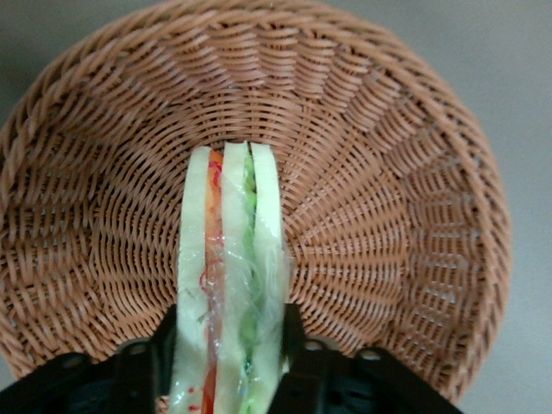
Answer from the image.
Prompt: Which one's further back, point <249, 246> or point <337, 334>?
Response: Point <337, 334>, I'd say.

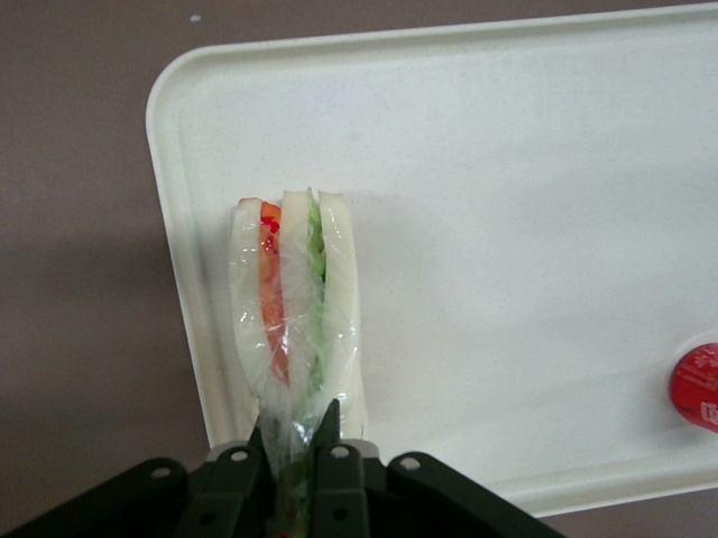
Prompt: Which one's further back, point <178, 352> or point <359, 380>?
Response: Point <178, 352>, I'd say.

